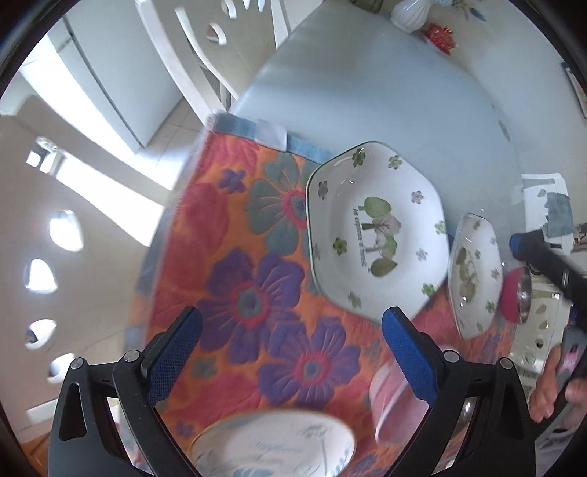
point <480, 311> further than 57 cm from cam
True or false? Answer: False
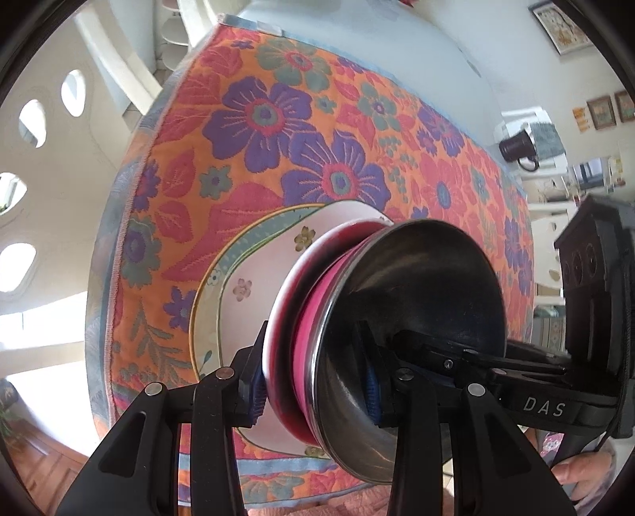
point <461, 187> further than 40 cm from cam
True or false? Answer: False
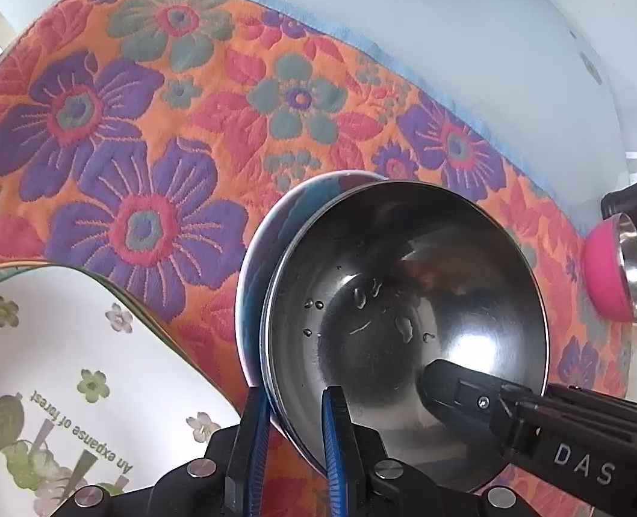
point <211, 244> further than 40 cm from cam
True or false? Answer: False
